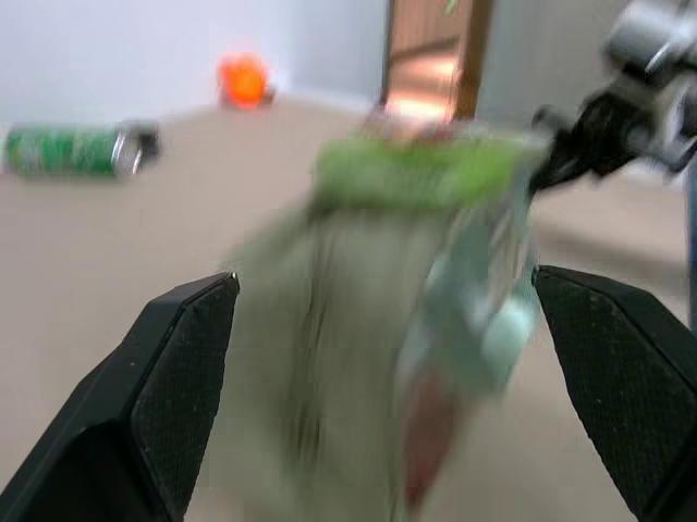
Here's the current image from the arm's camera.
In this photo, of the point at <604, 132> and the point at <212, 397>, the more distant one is the point at <604, 132>.
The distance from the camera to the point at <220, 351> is 8.9 cm.
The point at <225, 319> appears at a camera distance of 9.4 cm.
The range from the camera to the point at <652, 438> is 6.4 cm.
